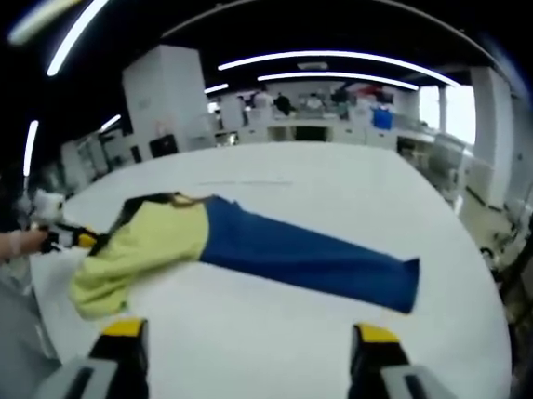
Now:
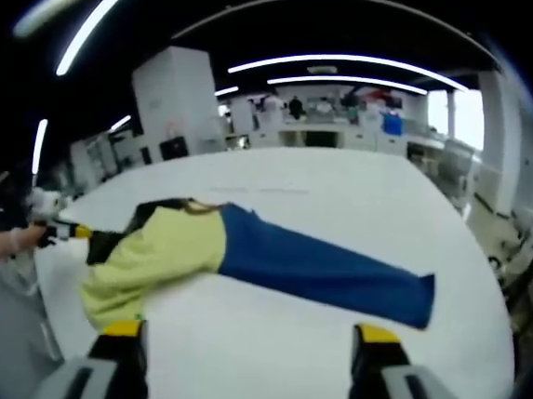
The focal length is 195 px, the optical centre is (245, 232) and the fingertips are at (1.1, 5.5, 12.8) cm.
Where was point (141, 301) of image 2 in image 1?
[126, 290]
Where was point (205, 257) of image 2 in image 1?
[187, 246]
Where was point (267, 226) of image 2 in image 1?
[249, 216]
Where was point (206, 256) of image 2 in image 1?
[189, 245]
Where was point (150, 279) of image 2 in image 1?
[134, 268]
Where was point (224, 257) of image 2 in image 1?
[206, 245]
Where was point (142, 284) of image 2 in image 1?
[127, 273]
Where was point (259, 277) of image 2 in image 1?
[241, 264]
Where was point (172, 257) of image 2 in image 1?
[157, 247]
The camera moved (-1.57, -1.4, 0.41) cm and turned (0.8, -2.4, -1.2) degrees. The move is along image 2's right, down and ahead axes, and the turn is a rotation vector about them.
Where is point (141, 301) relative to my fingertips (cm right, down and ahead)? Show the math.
Same point in image 1: (126, 290)
Lens distortion: too large to triangulate
Estimated depth ≈ 24.9 cm
Right of the camera ≈ -15.7 cm
Down from the camera ≈ 10.4 cm
From the fingertips = (right, down, depth) - fingertips = (-15.7, 10.4, 24.9) - (1.1, 5.5, 12.8) = (-16.8, 4.9, 12.1) cm
Between the fingers? no
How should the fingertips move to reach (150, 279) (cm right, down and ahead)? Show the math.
Same point in image 1: (134, 268)
Lens distortion: too large to triangulate
Estimated depth ≈ 25.9 cm
Right of the camera ≈ -14.2 cm
Down from the camera ≈ 7.0 cm
From the fingertips = (right, down, depth) - fingertips = (-14.2, 7.0, 25.9) - (1.1, 5.5, 12.8) = (-15.3, 1.5, 13.1) cm
Between the fingers? no
